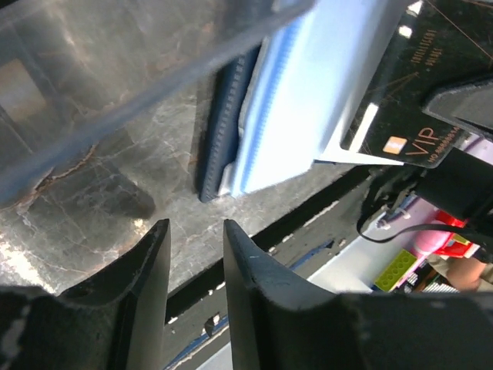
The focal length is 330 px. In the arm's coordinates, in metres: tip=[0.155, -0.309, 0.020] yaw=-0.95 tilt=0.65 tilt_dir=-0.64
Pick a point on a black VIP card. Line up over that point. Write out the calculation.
Black VIP card: pixel (455, 42)
Where the gripper would land: (177, 207)
Error right in the image ≈ 0.116 m
Error up in the image ≈ 0.067 m
Image right, in the arm's axes = (cos(yaw), sin(yaw)) = (cos(-0.95), sin(-0.95)) = (0.582, -0.813)
Image up, in the arm's axes = (-sin(yaw), cos(yaw)) = (0.813, 0.582)
Move = error right × image right + error up × image up = 0.116 × (0.582, -0.813) + 0.067 × (0.813, 0.582) = (0.122, -0.055) m
Target = tip + move = (0.155, -0.309) + (0.122, -0.055) = (0.277, -0.364) m
Length of the move = √(0.122² + (-0.055)²) = 0.134 m
Lined up before moving (within 0.02 m)? 0.134 ≥ 0.02, so no
